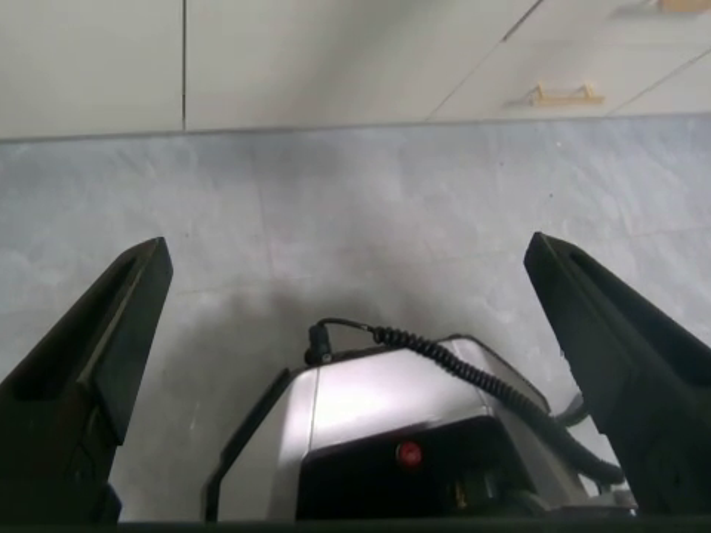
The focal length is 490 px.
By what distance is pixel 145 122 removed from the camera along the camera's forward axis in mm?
652

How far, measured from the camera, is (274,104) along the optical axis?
683 mm

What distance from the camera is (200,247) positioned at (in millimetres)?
767

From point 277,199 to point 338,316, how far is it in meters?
0.229

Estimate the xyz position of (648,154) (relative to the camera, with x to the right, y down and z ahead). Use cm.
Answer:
(66.6, -25.6, 115.0)

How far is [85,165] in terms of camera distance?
732mm

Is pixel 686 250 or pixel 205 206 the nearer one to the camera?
pixel 205 206

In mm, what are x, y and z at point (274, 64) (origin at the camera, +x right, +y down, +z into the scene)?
(-102, -250, 590)

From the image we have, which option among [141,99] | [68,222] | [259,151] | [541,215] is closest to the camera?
[141,99]

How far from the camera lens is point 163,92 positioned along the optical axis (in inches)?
23.40

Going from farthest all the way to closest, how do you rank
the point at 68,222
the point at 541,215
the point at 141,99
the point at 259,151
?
1. the point at 541,215
2. the point at 259,151
3. the point at 68,222
4. the point at 141,99

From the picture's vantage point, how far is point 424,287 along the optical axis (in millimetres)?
882

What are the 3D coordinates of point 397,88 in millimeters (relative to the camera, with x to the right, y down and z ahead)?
(59, -259, 708)

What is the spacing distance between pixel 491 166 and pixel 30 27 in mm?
809

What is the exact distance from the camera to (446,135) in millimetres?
979

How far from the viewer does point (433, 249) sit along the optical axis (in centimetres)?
90.7

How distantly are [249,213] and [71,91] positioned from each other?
0.332m

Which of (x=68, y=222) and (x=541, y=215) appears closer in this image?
(x=68, y=222)

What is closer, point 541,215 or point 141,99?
point 141,99

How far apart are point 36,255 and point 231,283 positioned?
0.971 ft

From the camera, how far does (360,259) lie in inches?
33.67

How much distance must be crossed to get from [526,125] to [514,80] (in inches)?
12.00

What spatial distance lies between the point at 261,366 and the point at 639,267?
82.4 cm
